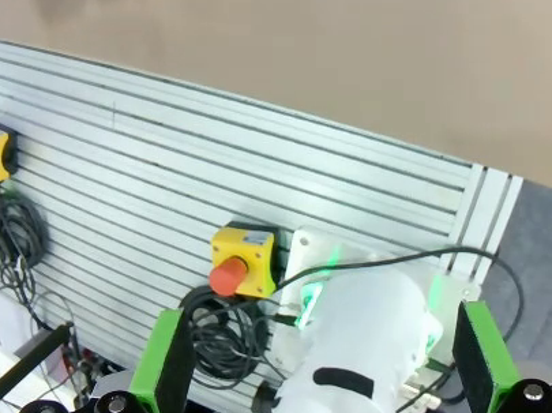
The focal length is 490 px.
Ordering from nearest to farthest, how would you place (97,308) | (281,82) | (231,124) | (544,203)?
1. (281,82)
2. (231,124)
3. (97,308)
4. (544,203)

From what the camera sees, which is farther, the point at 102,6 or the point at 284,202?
the point at 284,202

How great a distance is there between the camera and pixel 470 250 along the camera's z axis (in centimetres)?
55.1

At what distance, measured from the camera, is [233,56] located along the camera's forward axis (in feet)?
1.391

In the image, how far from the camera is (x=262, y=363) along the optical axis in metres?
0.732

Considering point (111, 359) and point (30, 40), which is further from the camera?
point (111, 359)

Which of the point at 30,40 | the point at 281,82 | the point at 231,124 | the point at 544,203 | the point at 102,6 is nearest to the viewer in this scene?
the point at 281,82

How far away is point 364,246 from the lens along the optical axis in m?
0.604

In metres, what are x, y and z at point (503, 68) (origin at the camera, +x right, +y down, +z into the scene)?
(0.175, -0.106, 0.346)

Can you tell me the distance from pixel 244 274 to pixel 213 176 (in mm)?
140

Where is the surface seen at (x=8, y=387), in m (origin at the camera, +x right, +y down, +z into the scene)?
(-0.364, 0.247, 0.575)

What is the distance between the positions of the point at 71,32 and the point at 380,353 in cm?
46.6

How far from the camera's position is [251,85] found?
0.429 meters

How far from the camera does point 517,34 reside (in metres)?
0.331

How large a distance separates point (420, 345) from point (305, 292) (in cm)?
16.2

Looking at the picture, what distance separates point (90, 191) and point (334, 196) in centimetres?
39.2

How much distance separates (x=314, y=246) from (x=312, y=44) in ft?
0.967

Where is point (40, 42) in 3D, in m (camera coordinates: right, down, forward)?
(-0.270, -0.180, 0.498)

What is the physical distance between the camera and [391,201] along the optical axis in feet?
1.866

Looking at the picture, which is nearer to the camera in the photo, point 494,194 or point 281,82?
point 281,82

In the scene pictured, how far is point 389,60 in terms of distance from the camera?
1.237ft

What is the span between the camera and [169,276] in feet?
2.465

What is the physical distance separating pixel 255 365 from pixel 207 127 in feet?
1.189
